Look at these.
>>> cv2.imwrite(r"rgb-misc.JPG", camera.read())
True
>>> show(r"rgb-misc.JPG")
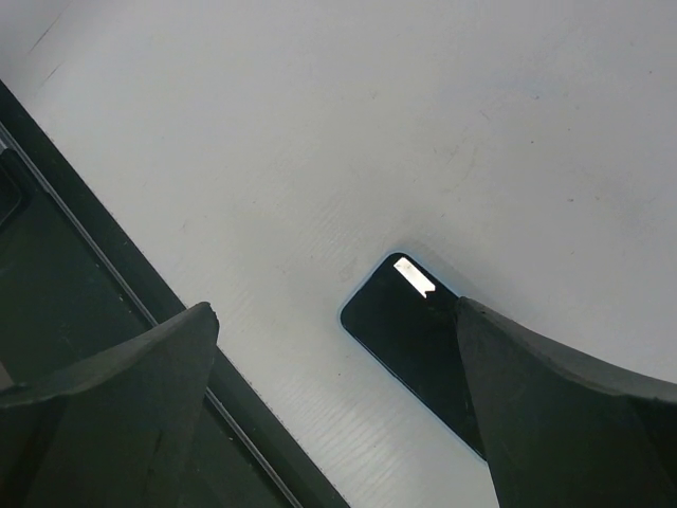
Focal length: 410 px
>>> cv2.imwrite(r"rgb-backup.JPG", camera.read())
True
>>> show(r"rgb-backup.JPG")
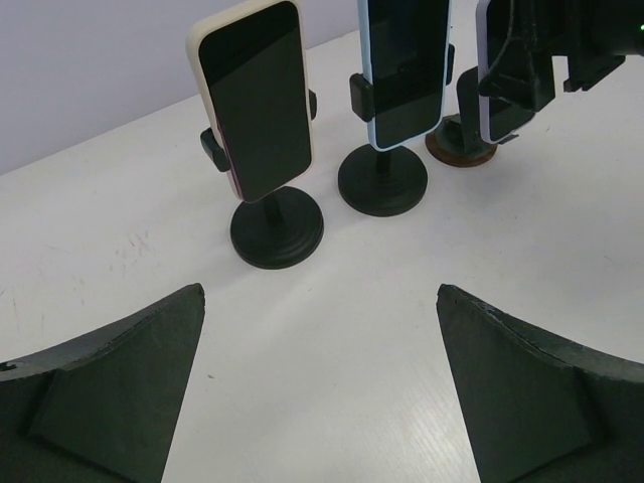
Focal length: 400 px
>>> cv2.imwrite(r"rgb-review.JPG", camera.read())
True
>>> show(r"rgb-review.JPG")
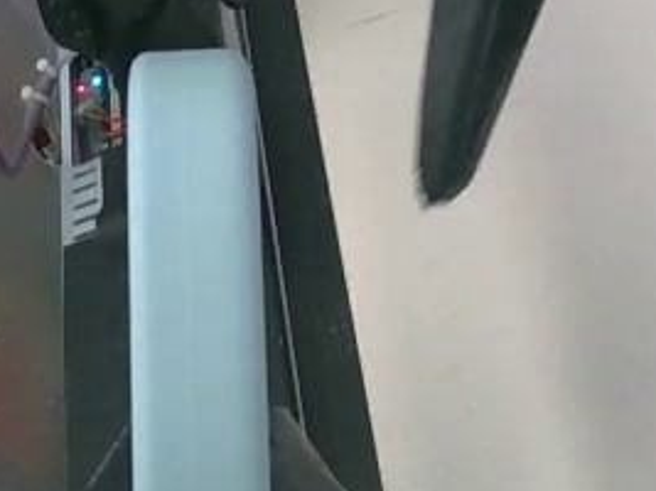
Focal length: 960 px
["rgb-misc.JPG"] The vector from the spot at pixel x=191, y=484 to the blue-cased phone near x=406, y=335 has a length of 20.2 cm.
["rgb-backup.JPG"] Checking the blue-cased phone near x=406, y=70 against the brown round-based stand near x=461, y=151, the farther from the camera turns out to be the brown round-based stand.
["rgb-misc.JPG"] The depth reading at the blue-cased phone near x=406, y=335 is 28.2 cm.
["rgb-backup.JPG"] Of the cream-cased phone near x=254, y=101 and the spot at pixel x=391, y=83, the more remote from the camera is the spot at pixel x=391, y=83.
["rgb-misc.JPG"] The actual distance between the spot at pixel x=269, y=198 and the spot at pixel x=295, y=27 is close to 14.7 cm.
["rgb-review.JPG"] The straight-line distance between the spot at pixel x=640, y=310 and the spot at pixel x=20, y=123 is 40.5 cm.
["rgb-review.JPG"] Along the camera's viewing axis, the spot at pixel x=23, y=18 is 67.8 cm out.
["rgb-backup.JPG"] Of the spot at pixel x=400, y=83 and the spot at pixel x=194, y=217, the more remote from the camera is the spot at pixel x=194, y=217.
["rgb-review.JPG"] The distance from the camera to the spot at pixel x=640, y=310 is 44.4 cm.
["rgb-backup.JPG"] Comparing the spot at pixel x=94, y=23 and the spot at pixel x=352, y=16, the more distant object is the spot at pixel x=352, y=16.
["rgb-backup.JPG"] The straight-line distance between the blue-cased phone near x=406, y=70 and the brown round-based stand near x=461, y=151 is 21.5 cm.
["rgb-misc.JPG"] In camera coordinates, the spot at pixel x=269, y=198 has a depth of 33.0 cm.
